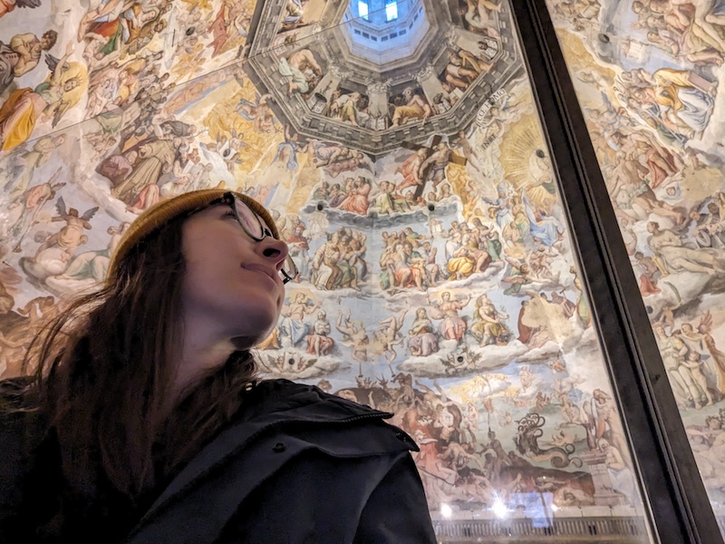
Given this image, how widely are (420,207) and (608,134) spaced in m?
4.26

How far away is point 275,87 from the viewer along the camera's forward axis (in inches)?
305

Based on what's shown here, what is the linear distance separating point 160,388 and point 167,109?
647cm

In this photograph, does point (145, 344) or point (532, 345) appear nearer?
point (145, 344)

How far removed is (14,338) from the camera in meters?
5.62

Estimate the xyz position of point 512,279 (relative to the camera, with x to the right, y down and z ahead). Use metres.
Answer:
(2.47, 0.13, 7.52)

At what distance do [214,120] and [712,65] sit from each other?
21.5ft

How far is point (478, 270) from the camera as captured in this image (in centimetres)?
791

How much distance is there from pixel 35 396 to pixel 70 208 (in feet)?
19.1

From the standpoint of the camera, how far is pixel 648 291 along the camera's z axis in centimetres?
392

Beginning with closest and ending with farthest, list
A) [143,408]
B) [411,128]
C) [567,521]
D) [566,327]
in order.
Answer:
[143,408] < [567,521] < [566,327] < [411,128]

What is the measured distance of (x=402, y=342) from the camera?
25.7 feet

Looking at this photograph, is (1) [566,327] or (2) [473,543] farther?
(1) [566,327]

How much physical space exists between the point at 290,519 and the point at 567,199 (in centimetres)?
276

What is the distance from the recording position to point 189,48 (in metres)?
6.19

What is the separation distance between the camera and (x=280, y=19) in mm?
6516

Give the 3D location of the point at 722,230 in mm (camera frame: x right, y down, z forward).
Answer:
(3122, -357, 3963)

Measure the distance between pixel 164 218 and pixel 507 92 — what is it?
6.84m

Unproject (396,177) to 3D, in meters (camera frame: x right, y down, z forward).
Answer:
(0.65, -1.81, 8.75)

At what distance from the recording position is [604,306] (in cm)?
257

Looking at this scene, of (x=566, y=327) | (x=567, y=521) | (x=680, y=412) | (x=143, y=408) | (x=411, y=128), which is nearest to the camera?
(x=143, y=408)

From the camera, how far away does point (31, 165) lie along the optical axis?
5.44m

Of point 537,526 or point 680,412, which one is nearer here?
point 680,412
